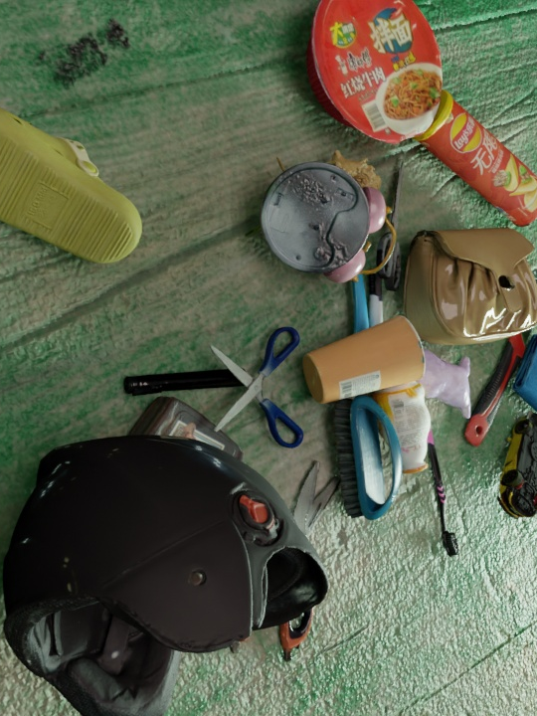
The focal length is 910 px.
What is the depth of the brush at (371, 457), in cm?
103.6
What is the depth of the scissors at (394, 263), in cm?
109.6
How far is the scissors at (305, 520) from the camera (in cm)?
100.2
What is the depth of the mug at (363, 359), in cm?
102.7
